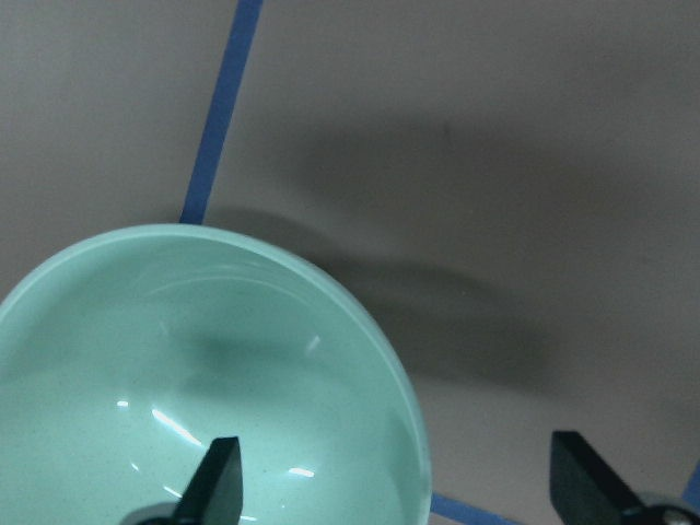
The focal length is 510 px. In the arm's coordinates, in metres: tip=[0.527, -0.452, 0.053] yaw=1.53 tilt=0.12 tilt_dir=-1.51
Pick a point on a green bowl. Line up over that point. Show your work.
Green bowl: pixel (154, 341)
Going straight down, the gripper lands at: (394, 425)
Error right in the picture: about -0.096 m
Error up in the picture: about 0.023 m
Picture right, in the arm's axes = (cos(yaw), sin(yaw)) = (cos(1.53), sin(1.53)) = (0.041, 0.999)
Picture up, in the arm's axes = (-sin(yaw), cos(yaw)) = (-0.999, 0.041)
Move = error right * picture right + error up * picture up = -0.096 * (0.041, 0.999) + 0.023 * (-0.999, 0.041) = (-0.027, -0.095) m
Goal = tip + move = (0.527, -0.452) + (-0.027, -0.095) = (0.500, -0.547) m
Length of the move = sqrt((-0.027)^2 + (-0.095)^2) = 0.099 m
Already lined up (within 0.02 m)? 0.099 >= 0.02, so no
